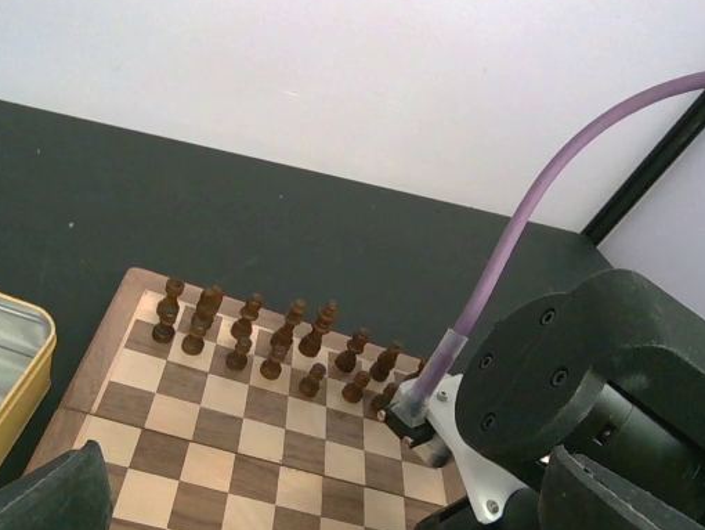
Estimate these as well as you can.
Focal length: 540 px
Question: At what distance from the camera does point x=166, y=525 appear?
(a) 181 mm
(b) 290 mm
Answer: b

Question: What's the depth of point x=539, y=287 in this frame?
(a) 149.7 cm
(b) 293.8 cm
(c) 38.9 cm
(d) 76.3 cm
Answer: d

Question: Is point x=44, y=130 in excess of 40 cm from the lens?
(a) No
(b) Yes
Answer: b

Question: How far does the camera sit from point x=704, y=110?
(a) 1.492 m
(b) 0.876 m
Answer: b

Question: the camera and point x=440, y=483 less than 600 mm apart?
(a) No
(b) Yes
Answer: b

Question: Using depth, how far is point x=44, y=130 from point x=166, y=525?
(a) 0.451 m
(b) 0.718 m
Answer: a

